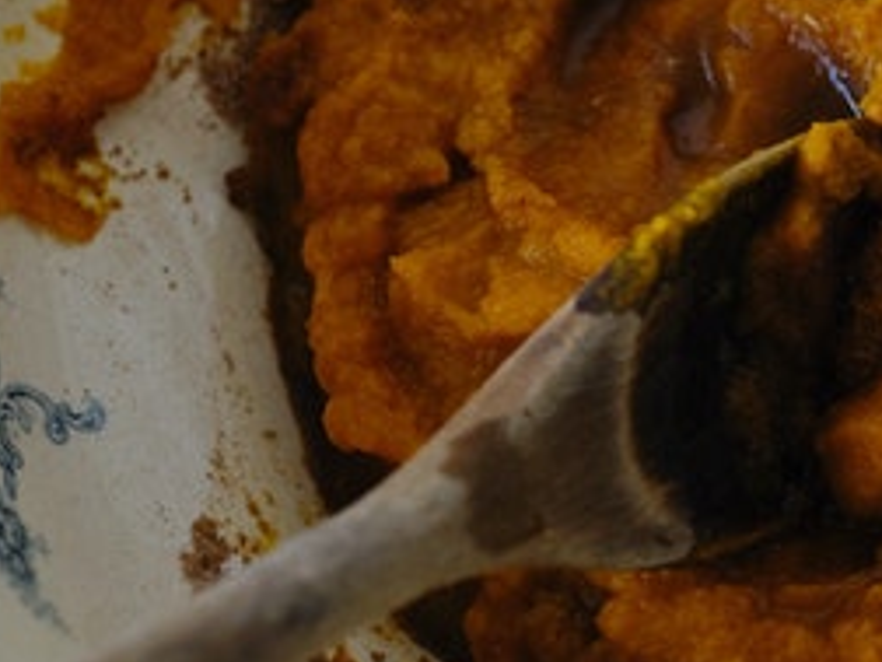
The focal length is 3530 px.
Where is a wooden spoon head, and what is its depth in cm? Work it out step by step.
Pixel: (624, 401)
Edge pixels: (533, 565), (796, 138)
Apparent size = √((796 - 533)² + (565 - 138)²) = 501 px
True size ≈ 5.8 cm
Depth = focal length · true size / apparent size = 3530 · 5.8 / 501 = 40.9 cm
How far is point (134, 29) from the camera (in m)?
0.463
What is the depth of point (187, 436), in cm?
44.1
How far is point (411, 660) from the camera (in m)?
0.437
